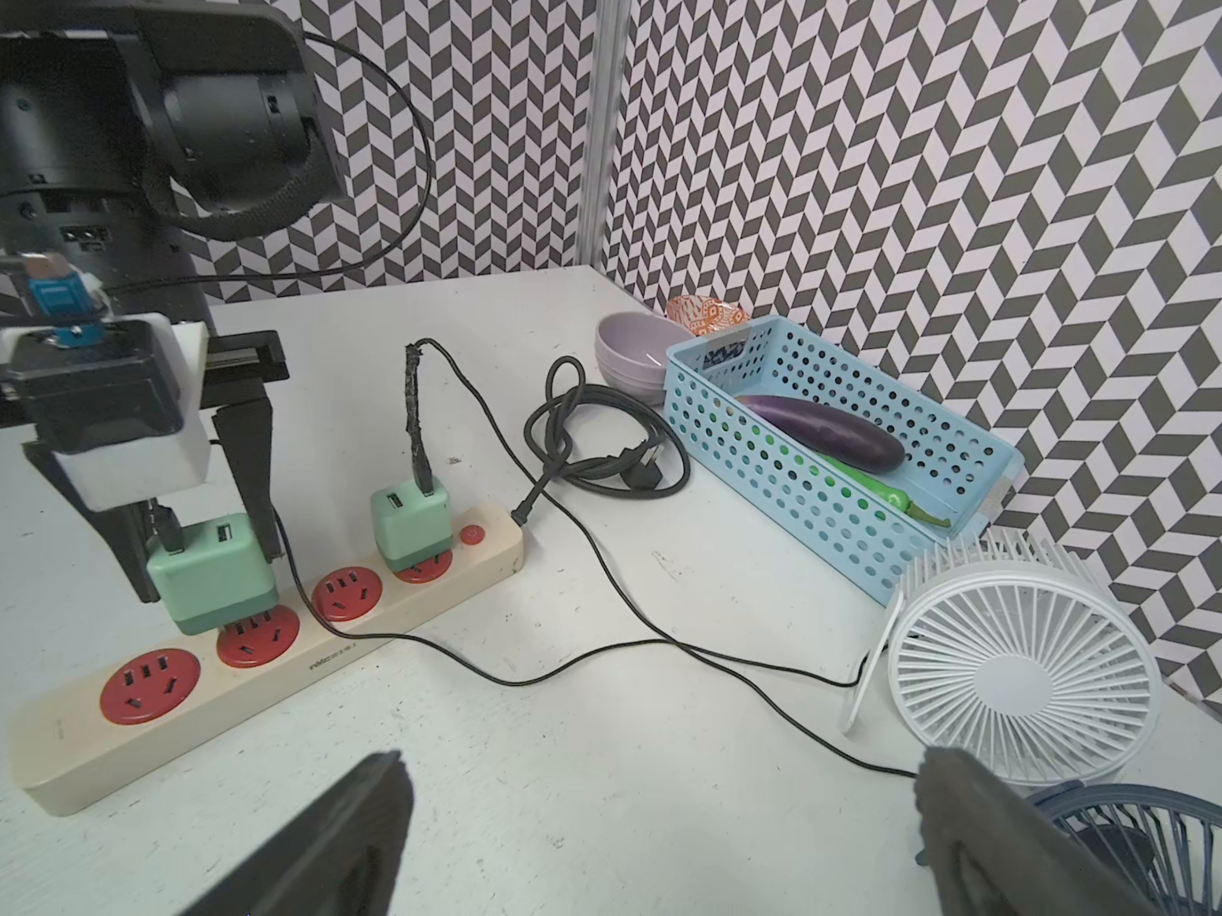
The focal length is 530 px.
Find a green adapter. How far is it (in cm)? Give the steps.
Pixel: (212, 578)
Opposite edges: (190, 525), (234, 622)
Size in pixels = √((234 - 190)² + (622 - 525)²) = 107 px
True size ≈ 5.0 cm
Distance from the camera = focal length × true size / size in pixels = 530 × 5.0 / 107 = 24.8 cm
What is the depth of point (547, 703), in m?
0.317
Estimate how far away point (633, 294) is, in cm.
83.8
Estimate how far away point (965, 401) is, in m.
0.504
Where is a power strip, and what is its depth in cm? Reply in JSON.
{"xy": [83, 756], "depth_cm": 23.5}
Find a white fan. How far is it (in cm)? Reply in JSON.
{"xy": [1016, 673], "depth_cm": 29.5}
